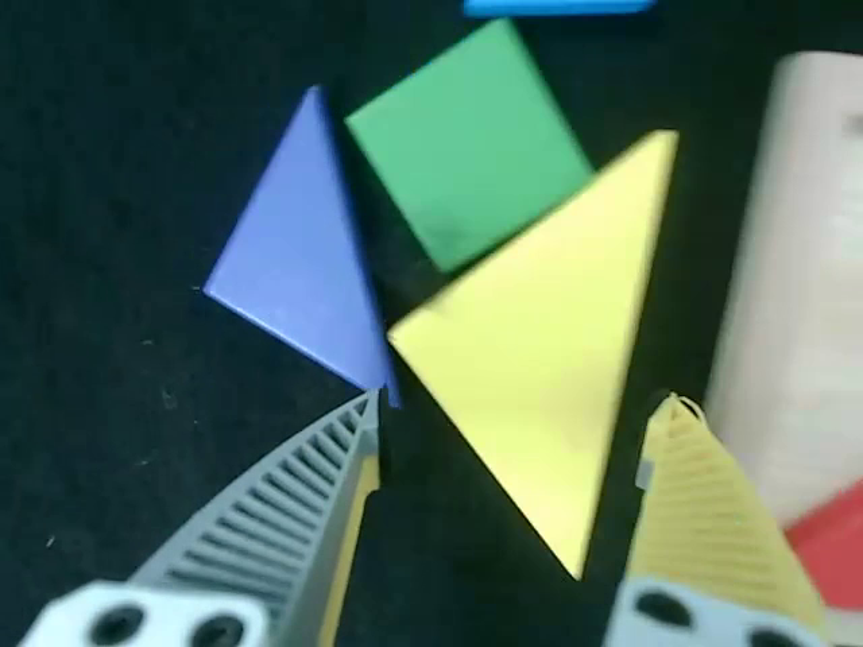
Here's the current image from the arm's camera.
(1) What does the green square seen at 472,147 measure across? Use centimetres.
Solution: 3.5 centimetres
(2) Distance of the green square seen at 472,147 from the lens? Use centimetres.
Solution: 11.5 centimetres
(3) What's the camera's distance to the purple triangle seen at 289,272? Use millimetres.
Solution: 122 millimetres
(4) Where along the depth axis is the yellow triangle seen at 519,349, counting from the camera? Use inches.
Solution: 4.9 inches
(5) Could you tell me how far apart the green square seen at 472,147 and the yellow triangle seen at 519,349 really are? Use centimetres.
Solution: 4.1 centimetres
